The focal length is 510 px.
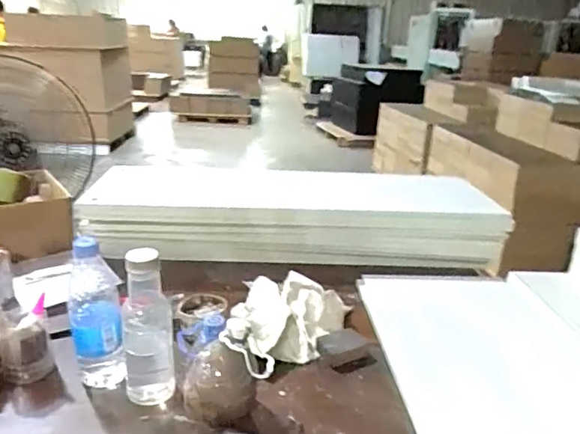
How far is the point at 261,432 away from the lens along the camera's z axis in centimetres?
62.2

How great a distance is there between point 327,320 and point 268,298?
111 mm

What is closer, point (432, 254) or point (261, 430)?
point (261, 430)

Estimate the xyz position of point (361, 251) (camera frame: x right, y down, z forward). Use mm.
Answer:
(143, 68, 1014)

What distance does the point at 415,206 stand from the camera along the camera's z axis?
43.18 inches

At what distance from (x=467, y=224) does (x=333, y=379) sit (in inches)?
16.86

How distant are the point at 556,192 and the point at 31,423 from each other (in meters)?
2.12

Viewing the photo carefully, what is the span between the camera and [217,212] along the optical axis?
0.97m

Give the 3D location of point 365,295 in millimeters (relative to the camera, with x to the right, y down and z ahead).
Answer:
(136, 142, 910)

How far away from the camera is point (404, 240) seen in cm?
99.2

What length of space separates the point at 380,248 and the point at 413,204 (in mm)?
155

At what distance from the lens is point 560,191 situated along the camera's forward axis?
6.998ft

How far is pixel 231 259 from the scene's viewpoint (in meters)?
1.06

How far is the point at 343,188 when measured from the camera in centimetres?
115.1

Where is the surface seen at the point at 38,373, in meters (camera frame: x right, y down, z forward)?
(-0.354, 0.220, 0.711)

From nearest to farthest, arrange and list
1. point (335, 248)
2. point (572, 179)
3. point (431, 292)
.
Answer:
point (431, 292) < point (335, 248) < point (572, 179)

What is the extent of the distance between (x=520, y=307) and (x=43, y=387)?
0.79 m

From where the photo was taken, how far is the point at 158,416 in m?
0.66

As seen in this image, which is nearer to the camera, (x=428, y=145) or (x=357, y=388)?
(x=357, y=388)

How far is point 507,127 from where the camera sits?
2.36m

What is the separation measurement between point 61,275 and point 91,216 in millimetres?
124

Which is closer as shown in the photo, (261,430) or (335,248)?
(261,430)

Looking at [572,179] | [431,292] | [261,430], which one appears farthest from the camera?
[572,179]
